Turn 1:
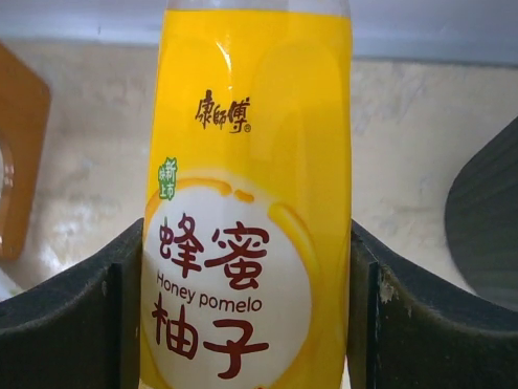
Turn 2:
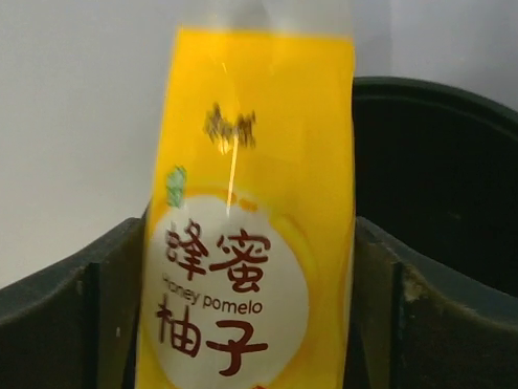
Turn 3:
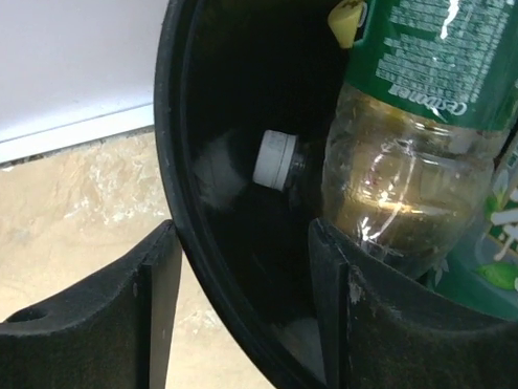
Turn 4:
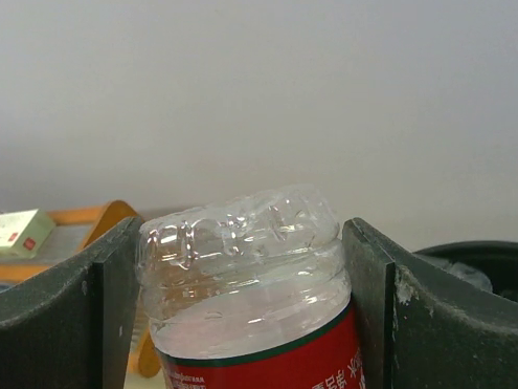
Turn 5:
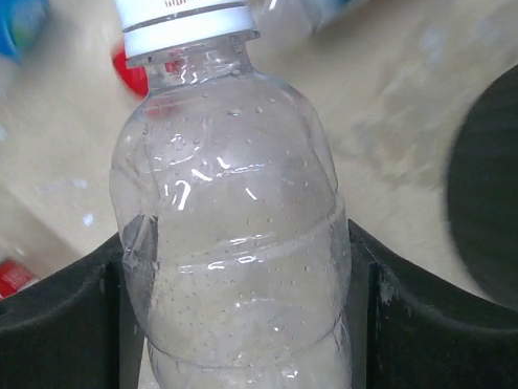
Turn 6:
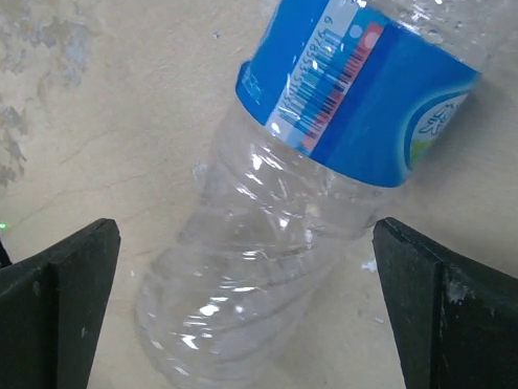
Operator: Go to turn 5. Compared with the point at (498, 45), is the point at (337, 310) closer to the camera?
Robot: Yes.
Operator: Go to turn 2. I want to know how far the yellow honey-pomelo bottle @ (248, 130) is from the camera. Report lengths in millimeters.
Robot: 124 millimetres.
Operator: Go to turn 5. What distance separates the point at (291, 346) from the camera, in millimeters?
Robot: Somewhere near 109 millimetres.
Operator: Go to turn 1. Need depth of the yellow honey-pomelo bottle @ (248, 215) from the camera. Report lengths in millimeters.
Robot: 95 millimetres.
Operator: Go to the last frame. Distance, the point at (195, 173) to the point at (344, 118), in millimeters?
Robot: It comes to 121 millimetres.
